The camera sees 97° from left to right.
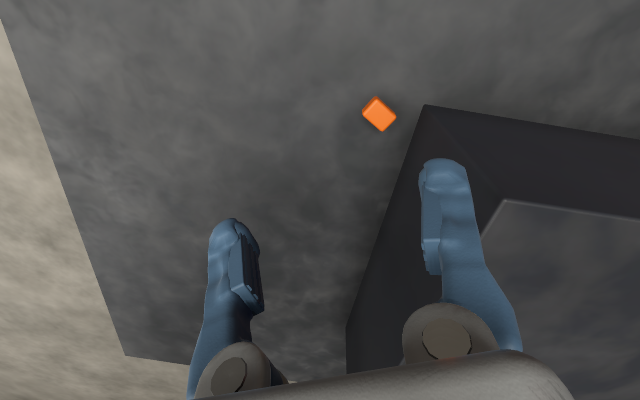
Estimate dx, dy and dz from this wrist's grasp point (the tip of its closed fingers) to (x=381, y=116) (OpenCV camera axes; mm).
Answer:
(52, -82, 142)

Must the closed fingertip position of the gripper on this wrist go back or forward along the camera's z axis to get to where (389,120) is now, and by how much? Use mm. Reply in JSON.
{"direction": "forward", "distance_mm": 143}

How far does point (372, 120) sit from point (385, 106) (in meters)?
0.017

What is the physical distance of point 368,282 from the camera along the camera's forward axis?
37.4 centimetres

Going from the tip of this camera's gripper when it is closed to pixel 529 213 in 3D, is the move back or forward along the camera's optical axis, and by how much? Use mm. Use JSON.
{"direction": "forward", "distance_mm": 19}

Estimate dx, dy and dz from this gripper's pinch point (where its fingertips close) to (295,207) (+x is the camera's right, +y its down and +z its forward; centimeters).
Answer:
(-3.5, 0.5, 22.4)

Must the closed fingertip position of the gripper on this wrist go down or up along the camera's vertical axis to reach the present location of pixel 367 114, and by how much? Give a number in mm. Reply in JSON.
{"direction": "up", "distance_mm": 83}

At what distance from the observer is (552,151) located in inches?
8.19

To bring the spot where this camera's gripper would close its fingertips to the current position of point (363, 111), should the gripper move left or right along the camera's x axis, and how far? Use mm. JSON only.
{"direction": "right", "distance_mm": 35}

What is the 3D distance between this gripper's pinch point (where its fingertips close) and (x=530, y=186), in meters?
0.113

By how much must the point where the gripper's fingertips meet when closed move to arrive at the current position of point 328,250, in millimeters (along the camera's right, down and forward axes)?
(6, 64, 262)

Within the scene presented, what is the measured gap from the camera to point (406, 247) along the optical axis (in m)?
0.257

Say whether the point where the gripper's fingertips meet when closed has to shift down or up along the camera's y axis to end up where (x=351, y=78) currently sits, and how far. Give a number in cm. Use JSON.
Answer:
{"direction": "up", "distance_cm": 11.5}

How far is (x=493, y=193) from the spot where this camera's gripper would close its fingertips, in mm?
88

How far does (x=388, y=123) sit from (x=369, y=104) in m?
0.025

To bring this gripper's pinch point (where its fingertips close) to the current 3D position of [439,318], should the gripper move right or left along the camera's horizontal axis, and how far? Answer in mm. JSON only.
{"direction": "right", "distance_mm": 21}

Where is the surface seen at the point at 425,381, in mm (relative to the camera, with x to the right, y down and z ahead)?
(15, 26, 41)

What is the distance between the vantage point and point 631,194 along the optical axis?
165 millimetres

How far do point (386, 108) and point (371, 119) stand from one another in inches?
0.64

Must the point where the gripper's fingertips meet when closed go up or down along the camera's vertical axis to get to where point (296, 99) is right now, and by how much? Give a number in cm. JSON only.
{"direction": "up", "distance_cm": 10.1}
